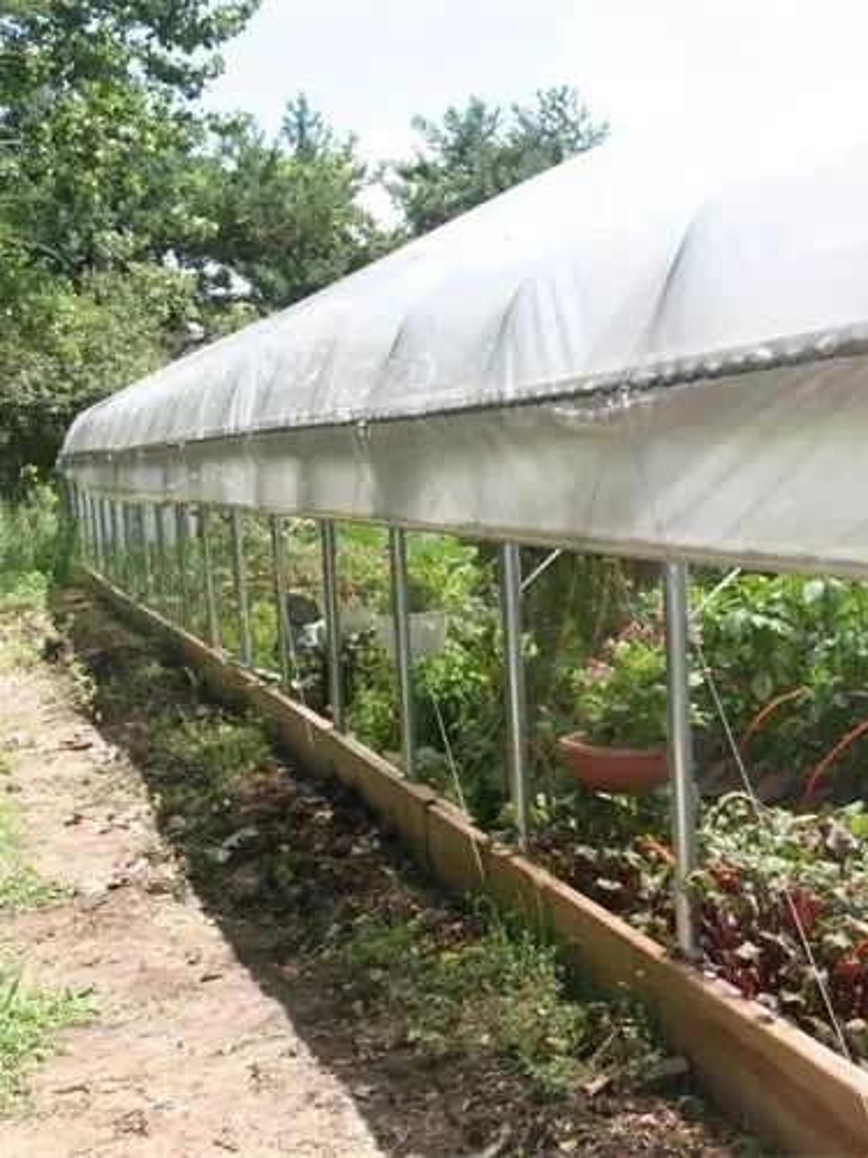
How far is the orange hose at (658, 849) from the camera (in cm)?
401.2
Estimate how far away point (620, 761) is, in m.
4.45
